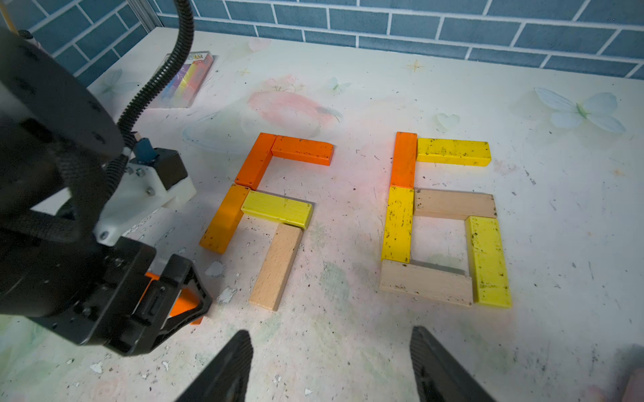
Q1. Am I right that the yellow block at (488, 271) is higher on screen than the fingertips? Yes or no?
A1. Yes.

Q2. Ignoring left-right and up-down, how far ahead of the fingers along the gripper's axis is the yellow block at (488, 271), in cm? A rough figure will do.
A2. The yellow block at (488, 271): 12 cm.

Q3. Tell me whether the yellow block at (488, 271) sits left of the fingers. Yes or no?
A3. no

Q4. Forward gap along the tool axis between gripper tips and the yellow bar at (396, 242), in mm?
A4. About 151 mm.

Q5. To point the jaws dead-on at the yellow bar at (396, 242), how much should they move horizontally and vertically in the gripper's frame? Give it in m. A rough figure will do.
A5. Aligning the claw with the yellow bar at (396, 242) in the gripper's frame takes 0.08 m right and 0.06 m down.

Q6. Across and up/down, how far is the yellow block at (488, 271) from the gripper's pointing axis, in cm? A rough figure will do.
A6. Move the gripper 17 cm right and 7 cm down.

